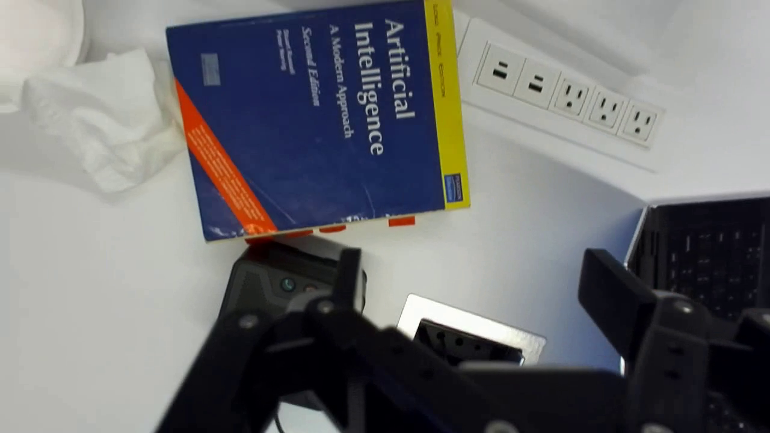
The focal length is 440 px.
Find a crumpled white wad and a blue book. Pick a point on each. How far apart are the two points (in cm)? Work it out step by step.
Crumpled white wad: at (113, 121), depth ≈ 37.2 cm
Blue book: at (319, 121), depth ≈ 38.6 cm
Offset in the image plane ≈ 17.1 cm
Depth offset = 38.6 − 37.2 = 1.4 cm
Distance = √(offset in the image plane² + depth offset²) = √(17.1² + 1.4²) = 17.2 cm
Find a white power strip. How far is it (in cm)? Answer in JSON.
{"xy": [559, 98], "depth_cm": 44.3}
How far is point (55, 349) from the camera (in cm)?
44.7
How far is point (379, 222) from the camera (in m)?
0.45
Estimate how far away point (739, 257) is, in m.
0.45
